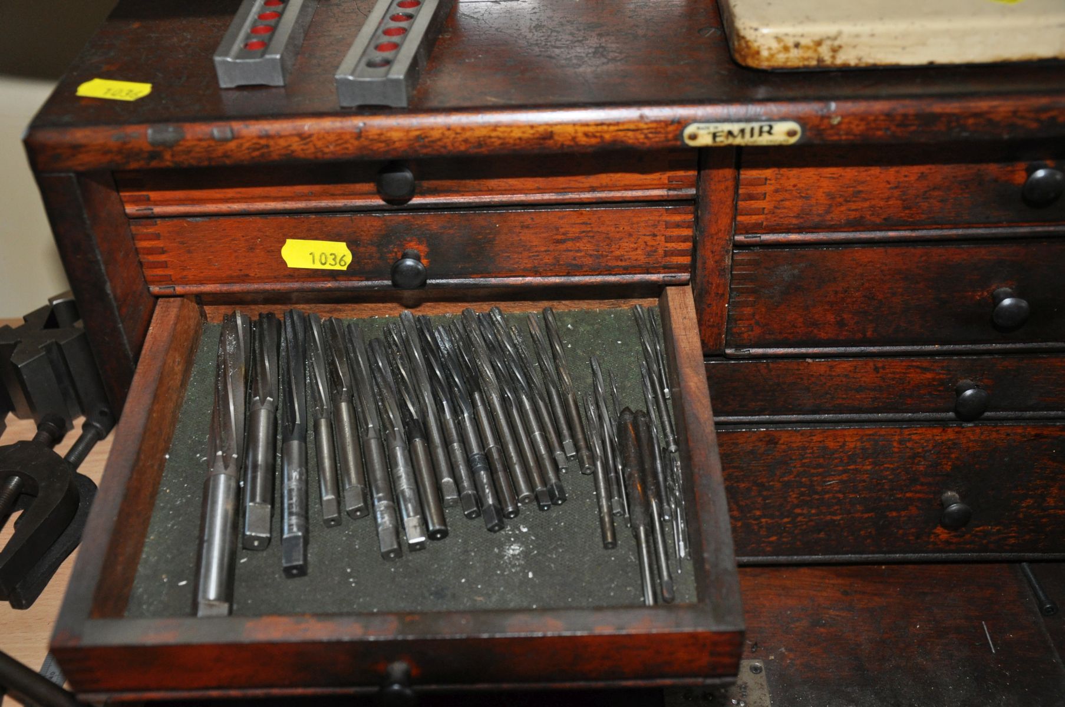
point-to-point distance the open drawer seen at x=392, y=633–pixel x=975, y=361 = 32.4 centimetres
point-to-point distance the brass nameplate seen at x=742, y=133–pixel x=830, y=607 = 33.0 centimetres
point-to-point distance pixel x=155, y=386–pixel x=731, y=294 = 26.2 centimetres
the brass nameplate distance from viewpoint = 63.9 centimetres
